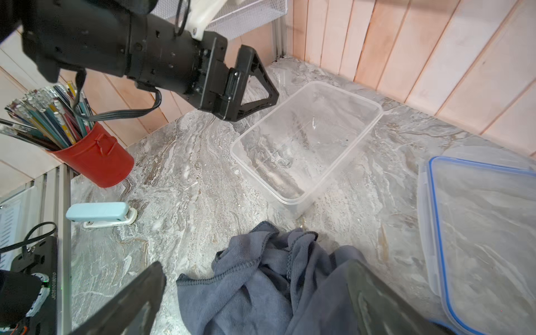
What move in the plane normal to the approach direction makes the tool tip face the crumpled grey cloth seen at (x=261, y=289) head-on? Give it in millimeters.

Right 4 mm, down 129 mm

Which way is the pale blue stapler seen at (x=98, y=212), left or right of the gripper jaws?

Left

how far do the fingers have to go forward to get to the pale blue stapler seen at (x=98, y=212)
Give it in millimeters.

198 mm

From the tips of the fingers, how far forward along the approach axis is the crumpled grey cloth seen at (x=261, y=289)? Give it in millimeters.

71 mm

